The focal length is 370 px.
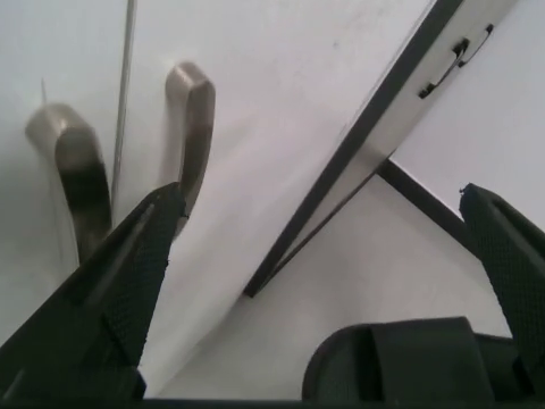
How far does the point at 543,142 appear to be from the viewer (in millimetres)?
907

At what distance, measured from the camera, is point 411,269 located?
1087 millimetres

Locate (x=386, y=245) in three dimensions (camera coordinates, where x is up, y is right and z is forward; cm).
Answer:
(-12.5, 34.4, 109.7)

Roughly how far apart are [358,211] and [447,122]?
361 millimetres

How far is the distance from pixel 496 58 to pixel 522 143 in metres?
0.239

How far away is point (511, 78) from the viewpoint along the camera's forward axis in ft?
2.859

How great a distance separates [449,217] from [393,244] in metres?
0.216

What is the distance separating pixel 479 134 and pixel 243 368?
85.1 centimetres

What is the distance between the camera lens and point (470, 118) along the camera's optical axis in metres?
0.972

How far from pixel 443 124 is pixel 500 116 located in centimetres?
14.3

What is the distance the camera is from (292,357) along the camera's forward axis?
2.606 feet

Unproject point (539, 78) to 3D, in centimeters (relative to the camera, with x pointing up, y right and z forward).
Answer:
(30.1, 64.0, 84.2)

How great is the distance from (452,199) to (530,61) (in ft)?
1.419

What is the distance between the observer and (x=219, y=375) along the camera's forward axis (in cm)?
71.5

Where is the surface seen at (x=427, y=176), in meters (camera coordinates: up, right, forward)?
(0.087, 0.482, 1.124)

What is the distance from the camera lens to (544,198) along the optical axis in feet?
3.187

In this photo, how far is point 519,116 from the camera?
90.7 centimetres

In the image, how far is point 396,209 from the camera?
121.2cm
